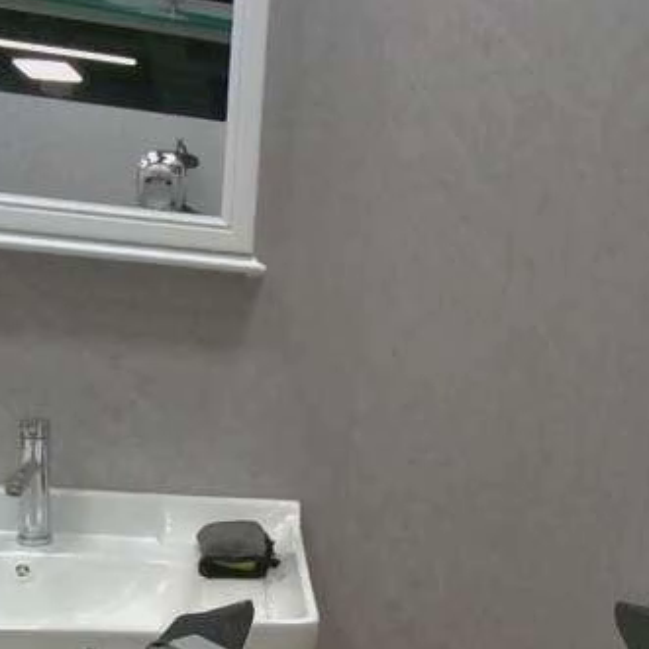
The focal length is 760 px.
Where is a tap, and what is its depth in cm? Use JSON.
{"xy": [26, 483], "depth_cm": 103.0}
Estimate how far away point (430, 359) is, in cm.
128.4
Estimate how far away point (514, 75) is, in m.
1.238
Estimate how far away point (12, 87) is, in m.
1.027
